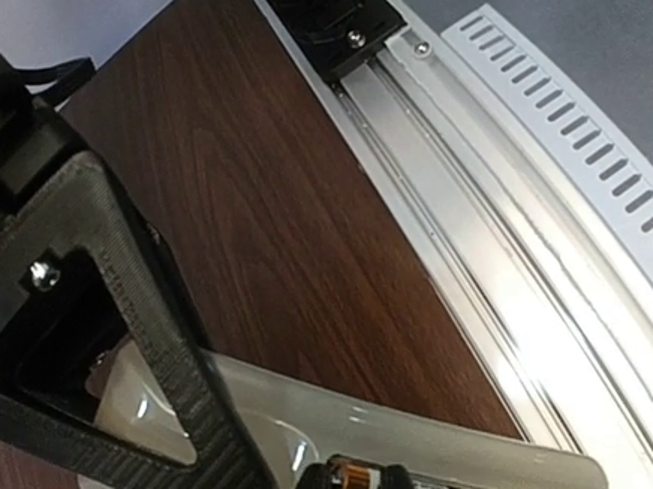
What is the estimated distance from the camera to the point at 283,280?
0.975 ft

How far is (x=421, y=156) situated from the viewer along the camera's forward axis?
0.918 ft

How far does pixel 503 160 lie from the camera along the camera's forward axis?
0.255m

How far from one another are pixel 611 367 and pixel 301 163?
0.710 ft

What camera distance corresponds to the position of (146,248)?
0.318ft

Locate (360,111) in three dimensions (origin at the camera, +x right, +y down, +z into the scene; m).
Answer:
(0.021, -0.084, 0.310)

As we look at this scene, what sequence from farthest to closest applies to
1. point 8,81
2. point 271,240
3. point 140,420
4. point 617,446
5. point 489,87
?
point 271,240 > point 489,87 > point 617,446 > point 140,420 > point 8,81

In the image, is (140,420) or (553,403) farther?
(553,403)

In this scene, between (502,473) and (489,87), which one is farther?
(489,87)

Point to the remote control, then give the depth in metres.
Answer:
(459, 455), 0.101 metres

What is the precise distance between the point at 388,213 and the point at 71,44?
432 mm

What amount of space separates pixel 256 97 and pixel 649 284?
0.285 metres

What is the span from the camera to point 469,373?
23.3cm

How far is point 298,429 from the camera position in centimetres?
10.1

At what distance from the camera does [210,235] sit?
33.6 cm

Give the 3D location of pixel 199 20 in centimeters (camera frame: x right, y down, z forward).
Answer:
(-12.1, -20.9, 43.1)

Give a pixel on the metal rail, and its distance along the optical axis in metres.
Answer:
[563,361], 0.213 metres

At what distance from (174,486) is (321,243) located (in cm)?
21.0

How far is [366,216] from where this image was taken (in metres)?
0.284
